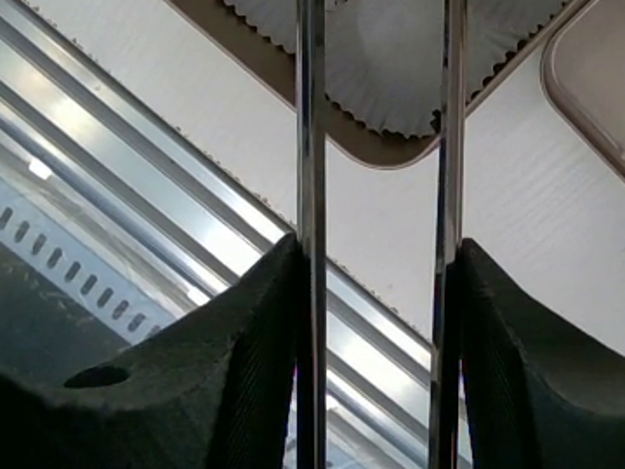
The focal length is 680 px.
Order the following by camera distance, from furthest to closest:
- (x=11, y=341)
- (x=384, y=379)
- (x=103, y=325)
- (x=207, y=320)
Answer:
(x=11, y=341)
(x=103, y=325)
(x=384, y=379)
(x=207, y=320)

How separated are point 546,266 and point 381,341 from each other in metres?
0.09

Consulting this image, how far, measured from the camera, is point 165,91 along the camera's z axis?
311mm

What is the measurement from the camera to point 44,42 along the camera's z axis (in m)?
0.32

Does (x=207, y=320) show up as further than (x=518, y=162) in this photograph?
No

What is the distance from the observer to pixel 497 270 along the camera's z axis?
4.86 inches

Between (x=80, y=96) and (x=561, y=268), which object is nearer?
(x=561, y=268)

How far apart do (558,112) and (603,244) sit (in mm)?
65

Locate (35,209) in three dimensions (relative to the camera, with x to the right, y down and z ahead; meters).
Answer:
(-0.144, -0.014, 0.373)

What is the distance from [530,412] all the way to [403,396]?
0.29 metres

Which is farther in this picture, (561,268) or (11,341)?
(11,341)

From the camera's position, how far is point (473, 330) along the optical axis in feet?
0.38

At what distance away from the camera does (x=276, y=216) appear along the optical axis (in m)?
0.33

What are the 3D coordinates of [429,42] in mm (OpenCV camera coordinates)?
(44, -72, 248)

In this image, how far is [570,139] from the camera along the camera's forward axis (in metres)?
0.26

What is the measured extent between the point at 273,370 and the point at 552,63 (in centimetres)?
18.8

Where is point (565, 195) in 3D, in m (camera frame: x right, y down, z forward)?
(0.104, -0.016, 0.271)

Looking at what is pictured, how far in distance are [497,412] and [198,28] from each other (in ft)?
0.57

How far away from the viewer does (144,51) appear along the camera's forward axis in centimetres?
30.4

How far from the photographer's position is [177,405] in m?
0.07

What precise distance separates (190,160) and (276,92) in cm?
10.1

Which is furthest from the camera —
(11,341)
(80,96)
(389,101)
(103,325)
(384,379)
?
(11,341)

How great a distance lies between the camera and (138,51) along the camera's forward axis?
305 mm
